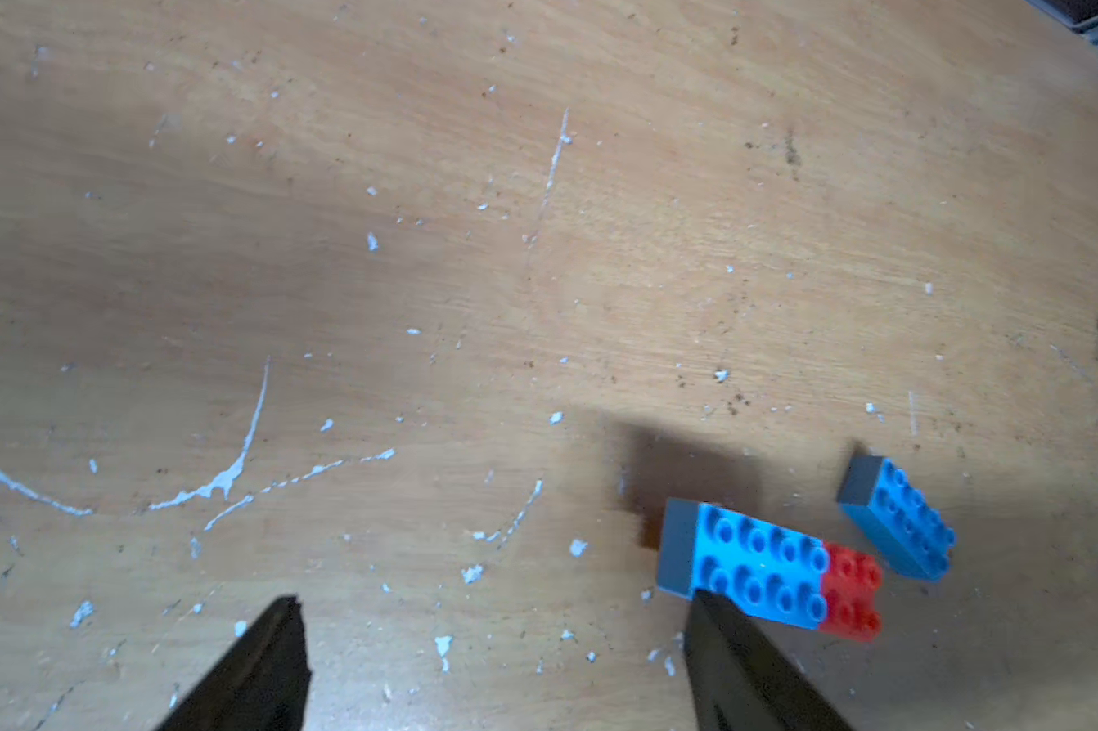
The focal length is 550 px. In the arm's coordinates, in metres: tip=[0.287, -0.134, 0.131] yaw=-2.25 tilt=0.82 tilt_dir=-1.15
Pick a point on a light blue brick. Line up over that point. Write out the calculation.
Light blue brick: pixel (728, 553)
Where the gripper would land: (341, 531)
Error right in the image ~ 0.130 m
Error up in the image ~ -0.008 m
Image right, in the arm's axes = (cos(yaw), sin(yaw)) = (cos(-2.25), sin(-2.25)) = (-0.628, -0.778)
Image up, in the arm's axes = (-sin(yaw), cos(yaw)) = (0.778, -0.628)
Move = error right * image right + error up * image up = 0.130 * (-0.628, -0.778) + (-0.008) * (0.778, -0.628) = (-0.088, -0.096) m
Goal = tip + move = (0.287, -0.134) + (-0.088, -0.096) = (0.199, -0.230) m
Distance to move = sqrt((-0.088)**2 + (-0.096)**2) = 0.130 m
Lined up before moving (within 0.02 m)? 0.130 >= 0.02, so no
